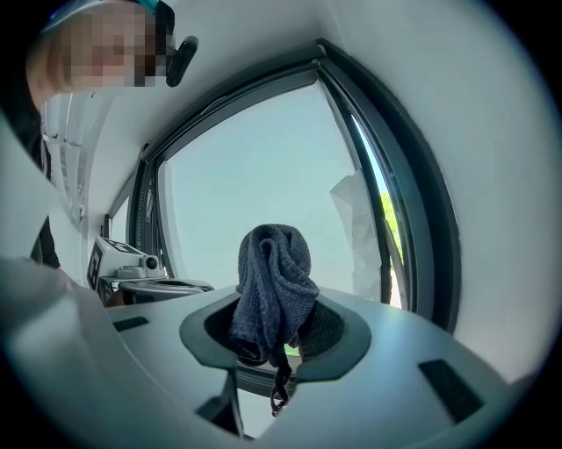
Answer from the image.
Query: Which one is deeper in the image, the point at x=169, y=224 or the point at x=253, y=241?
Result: The point at x=169, y=224, it's more distant.
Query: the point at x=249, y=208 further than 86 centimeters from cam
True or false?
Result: false
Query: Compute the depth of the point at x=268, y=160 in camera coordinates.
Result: Approximately 35.5 centimeters.
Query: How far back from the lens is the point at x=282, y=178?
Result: Approximately 34.7 centimeters.
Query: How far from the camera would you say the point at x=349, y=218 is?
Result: Depth: 27.9 centimeters.
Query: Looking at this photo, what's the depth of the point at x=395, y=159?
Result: Around 14.7 centimeters.
